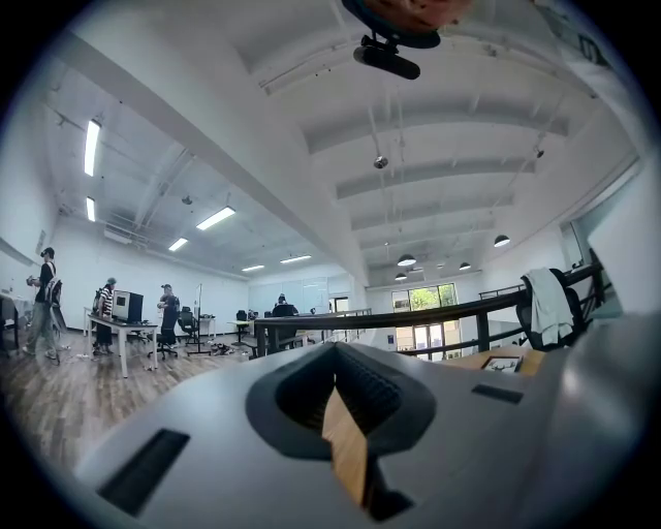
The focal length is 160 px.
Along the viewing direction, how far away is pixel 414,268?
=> roughly 602.0 cm
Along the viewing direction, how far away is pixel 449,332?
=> roughly 481.6 cm
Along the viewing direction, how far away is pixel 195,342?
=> roughly 337.1 cm
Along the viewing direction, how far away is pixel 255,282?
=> roughly 591.7 cm
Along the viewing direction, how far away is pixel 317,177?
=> roughly 257.7 cm
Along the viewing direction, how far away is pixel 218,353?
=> roughly 306.6 cm
